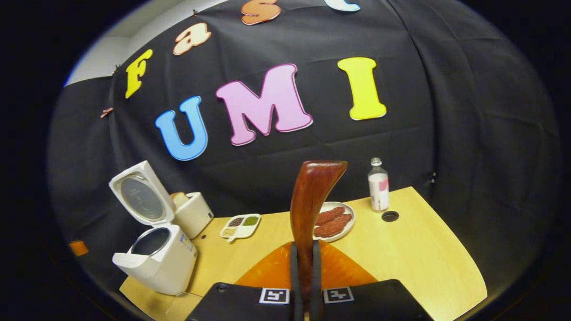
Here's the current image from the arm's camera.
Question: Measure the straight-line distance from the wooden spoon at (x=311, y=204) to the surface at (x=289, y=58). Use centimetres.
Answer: 70.1 cm.

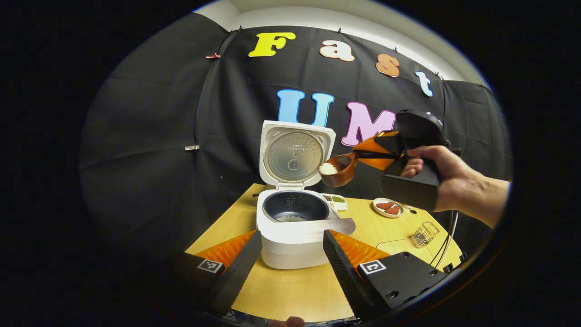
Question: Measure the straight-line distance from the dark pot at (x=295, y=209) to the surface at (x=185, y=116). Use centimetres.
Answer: 81.5 cm.

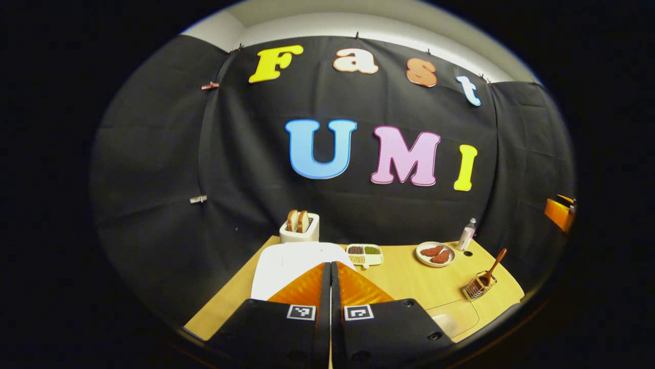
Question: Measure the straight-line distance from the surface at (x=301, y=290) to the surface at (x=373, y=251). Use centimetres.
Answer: 65.1 cm.

